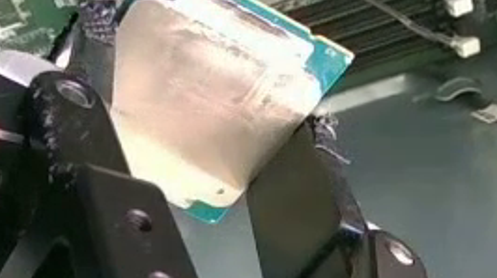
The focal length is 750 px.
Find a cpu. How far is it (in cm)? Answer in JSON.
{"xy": [217, 97], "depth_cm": 14.5}
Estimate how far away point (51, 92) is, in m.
0.11
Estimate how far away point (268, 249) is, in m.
0.14
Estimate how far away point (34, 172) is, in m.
0.10
